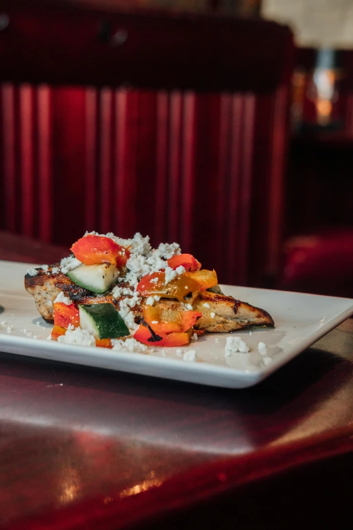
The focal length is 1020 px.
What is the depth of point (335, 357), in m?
0.662
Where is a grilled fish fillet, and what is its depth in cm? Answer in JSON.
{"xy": [209, 320], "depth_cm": 68.2}
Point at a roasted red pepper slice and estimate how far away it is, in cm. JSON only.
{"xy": [99, 251], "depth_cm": 70.3}
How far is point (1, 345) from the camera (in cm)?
63.6
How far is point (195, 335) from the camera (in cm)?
66.7
